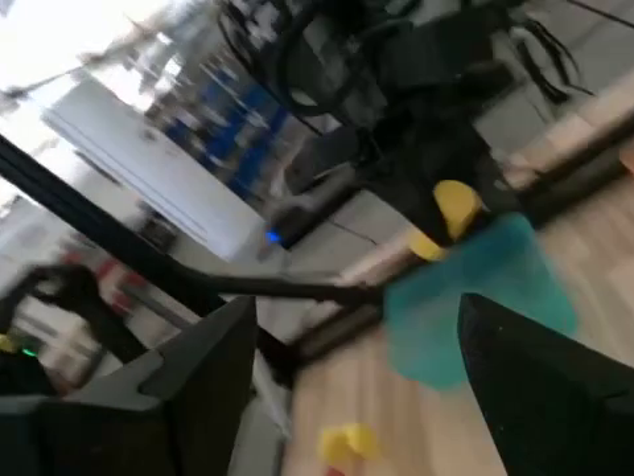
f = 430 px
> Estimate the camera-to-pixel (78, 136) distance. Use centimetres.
413
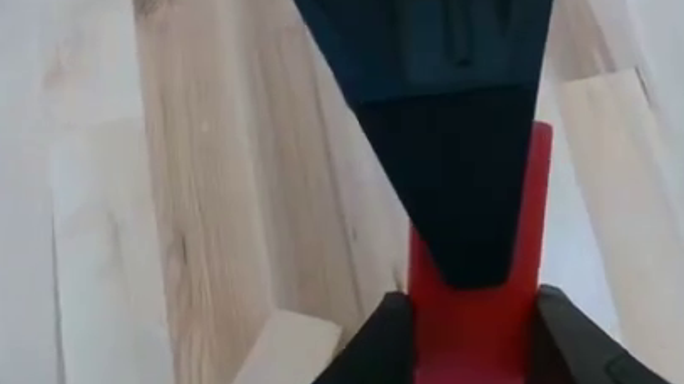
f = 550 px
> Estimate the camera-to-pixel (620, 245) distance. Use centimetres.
21
